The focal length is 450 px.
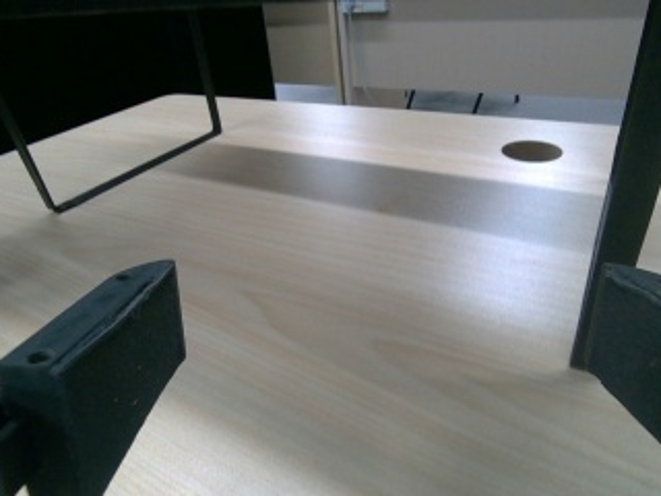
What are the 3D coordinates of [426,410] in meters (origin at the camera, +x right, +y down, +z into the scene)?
(0.035, 0.059, 0.163)

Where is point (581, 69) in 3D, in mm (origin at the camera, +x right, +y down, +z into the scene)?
(673, -479, 1182)

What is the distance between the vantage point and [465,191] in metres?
0.308

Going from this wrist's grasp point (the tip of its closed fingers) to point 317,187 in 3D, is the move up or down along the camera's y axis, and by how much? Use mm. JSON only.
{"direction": "up", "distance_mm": 51}

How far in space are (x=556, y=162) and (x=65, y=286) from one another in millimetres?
340

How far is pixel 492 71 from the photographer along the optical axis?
4.228 feet

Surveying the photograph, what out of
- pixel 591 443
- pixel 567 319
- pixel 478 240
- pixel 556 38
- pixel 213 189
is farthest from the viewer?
pixel 556 38

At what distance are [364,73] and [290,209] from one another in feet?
4.261

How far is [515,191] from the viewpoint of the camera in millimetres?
302

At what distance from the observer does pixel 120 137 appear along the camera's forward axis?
0.474m

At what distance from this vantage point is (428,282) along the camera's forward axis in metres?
0.227

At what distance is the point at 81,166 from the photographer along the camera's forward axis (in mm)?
410

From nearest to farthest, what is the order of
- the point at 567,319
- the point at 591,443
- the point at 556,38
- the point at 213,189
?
the point at 591,443
the point at 567,319
the point at 213,189
the point at 556,38

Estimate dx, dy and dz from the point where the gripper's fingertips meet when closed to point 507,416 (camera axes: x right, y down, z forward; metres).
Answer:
(0.052, 0.053, 0.046)

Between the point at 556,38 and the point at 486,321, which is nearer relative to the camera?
the point at 486,321

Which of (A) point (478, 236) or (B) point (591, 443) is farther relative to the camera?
(A) point (478, 236)

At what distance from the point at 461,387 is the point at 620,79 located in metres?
1.310

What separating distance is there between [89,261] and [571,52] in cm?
130.6

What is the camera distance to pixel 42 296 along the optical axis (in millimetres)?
245

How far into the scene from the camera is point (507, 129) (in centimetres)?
40.4

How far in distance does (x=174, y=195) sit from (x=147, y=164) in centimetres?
7.4

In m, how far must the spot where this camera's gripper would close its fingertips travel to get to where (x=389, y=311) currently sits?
0.103

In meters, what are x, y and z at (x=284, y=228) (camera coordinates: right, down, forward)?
(-0.029, -0.012, 0.284)

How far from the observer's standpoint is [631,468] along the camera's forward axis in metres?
0.139

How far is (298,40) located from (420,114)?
1.241 metres

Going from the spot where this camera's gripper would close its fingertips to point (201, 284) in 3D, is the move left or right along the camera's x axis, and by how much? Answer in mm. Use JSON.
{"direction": "left", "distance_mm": 80}

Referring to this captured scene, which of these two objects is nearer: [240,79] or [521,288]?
[521,288]
